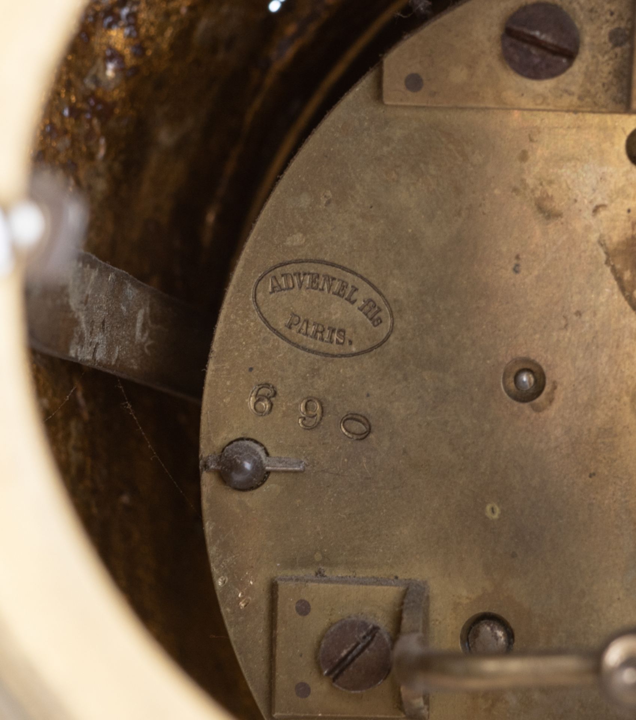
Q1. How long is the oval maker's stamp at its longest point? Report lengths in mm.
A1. 13

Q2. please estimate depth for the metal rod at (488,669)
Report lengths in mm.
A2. 95

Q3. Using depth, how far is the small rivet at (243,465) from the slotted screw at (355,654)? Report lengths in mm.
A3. 20

